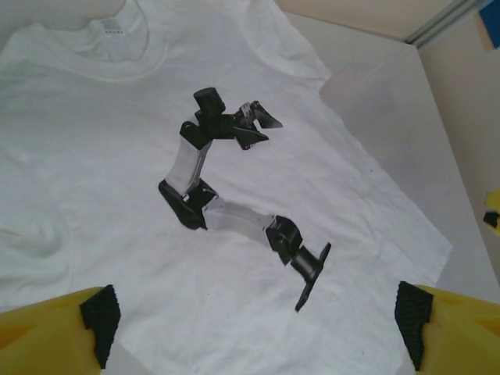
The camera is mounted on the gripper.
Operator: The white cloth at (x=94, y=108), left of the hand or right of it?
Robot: left
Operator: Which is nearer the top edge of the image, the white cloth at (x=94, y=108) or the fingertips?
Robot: the white cloth at (x=94, y=108)
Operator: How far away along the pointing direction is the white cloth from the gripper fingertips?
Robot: approx. 303 mm
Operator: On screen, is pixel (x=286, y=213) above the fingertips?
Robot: yes
